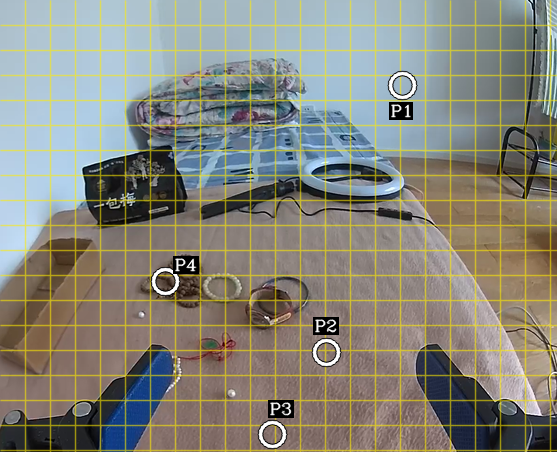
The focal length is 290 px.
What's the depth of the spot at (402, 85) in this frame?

Depth: 148.9 cm.

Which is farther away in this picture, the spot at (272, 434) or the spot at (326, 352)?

The farther one is the spot at (326, 352).

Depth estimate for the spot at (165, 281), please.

Somewhere near 42.9 cm.

